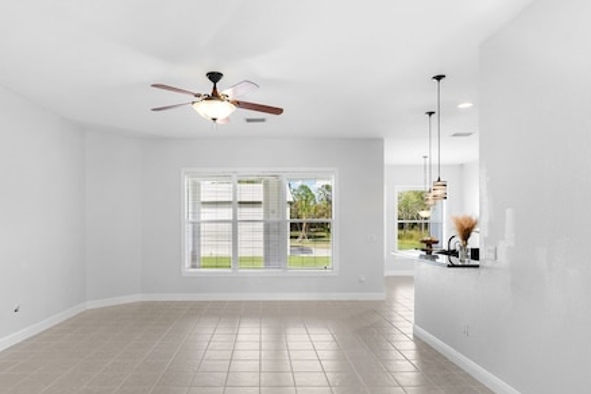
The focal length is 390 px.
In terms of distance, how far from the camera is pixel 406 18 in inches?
115

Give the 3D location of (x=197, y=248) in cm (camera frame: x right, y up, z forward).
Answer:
(-174, -93, 670)

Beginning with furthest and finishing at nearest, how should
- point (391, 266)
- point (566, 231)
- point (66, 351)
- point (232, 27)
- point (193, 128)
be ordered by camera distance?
point (391, 266), point (193, 128), point (66, 351), point (232, 27), point (566, 231)

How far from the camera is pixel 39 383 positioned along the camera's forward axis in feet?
9.83

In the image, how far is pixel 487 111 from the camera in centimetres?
324

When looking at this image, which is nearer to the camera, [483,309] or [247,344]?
[483,309]

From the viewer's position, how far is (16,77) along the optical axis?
12.5 ft

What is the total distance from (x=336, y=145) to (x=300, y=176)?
0.82 meters

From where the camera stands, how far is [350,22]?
2.94m

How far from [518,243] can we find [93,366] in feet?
12.2

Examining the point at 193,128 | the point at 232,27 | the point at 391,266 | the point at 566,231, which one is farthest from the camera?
the point at 391,266

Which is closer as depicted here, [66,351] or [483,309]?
[483,309]

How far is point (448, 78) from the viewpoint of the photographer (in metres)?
4.17

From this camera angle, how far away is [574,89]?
2402mm

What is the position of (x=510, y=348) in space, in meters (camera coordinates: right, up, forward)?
(1.56, -1.11, 2.84)

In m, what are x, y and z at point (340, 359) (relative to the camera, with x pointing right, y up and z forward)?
(0.43, -1.59, 3.70)

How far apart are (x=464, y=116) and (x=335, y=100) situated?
2.10 metres

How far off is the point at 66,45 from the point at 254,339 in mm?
3382

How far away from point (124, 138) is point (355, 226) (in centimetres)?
415

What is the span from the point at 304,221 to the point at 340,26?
427 cm

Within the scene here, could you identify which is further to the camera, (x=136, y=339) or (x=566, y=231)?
(x=136, y=339)

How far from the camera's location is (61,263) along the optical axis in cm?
509

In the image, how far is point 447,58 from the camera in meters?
3.66
